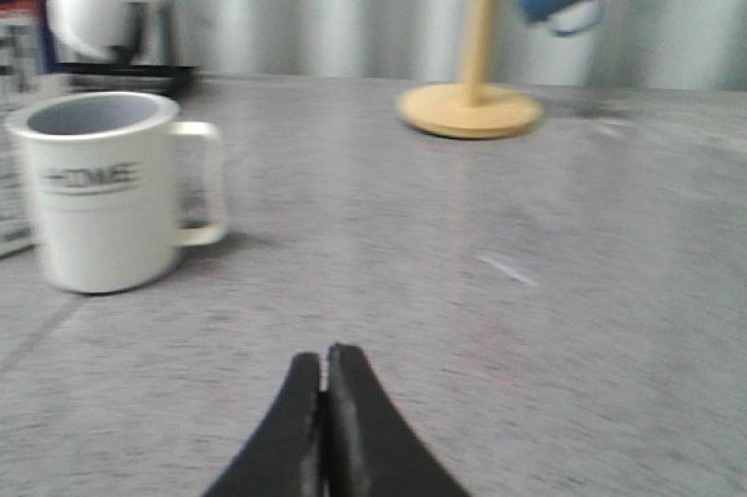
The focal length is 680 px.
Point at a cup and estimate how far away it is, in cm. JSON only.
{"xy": [96, 153], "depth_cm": 34.9}
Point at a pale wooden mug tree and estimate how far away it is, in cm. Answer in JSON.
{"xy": [467, 109], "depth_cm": 63.0}
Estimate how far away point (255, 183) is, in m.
0.527
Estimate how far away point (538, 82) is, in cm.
77.4
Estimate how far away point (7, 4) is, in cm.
38.3
